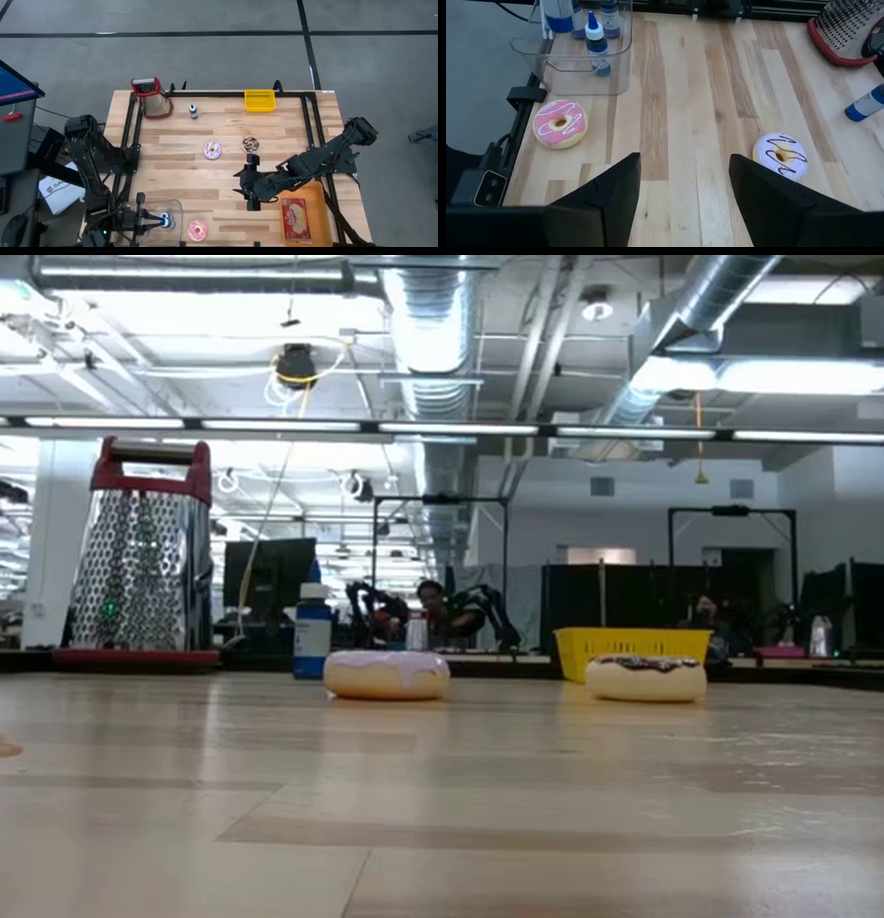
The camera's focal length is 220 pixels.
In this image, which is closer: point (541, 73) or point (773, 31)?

point (541, 73)

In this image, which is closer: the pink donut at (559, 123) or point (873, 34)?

pink donut at (559, 123)

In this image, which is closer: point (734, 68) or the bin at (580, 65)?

bin at (580, 65)

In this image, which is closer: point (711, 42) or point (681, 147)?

point (681, 147)

